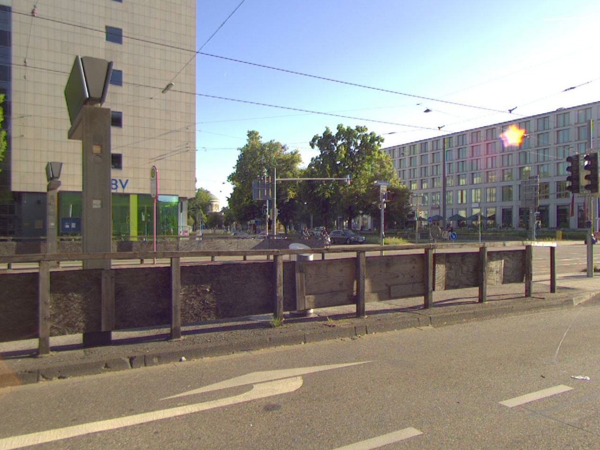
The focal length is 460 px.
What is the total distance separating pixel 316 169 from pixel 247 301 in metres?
63.6

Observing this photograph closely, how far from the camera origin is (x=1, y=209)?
45141 mm

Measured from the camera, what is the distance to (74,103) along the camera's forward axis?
5.58 metres

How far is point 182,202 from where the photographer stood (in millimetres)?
40836

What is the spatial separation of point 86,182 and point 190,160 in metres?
36.8

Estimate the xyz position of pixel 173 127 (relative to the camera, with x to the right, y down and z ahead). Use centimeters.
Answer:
(-1101, -812, 4010)

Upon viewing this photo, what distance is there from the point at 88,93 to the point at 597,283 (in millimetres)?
12124

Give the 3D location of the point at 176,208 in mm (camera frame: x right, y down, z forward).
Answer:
(-10853, -1384, 40492)

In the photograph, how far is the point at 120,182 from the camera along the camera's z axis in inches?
1490

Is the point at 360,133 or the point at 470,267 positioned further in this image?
the point at 360,133

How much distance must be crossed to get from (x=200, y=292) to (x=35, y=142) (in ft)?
115

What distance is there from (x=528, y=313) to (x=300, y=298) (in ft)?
13.4

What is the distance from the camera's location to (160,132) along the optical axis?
39558 mm

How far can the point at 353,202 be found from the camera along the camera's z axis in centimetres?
6737

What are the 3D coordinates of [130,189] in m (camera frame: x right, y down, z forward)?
(-14.07, -2.85, 38.22)

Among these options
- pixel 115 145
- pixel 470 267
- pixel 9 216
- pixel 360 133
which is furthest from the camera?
pixel 360 133

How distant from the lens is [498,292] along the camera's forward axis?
31.5ft

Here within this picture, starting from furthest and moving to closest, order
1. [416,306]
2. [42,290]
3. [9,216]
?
1. [9,216]
2. [416,306]
3. [42,290]

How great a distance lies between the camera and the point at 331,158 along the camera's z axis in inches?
2685

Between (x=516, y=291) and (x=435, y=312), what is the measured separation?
3216 millimetres

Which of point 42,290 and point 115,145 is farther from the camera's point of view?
point 115,145

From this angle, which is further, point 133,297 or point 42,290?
point 133,297

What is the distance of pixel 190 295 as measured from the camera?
19.0ft
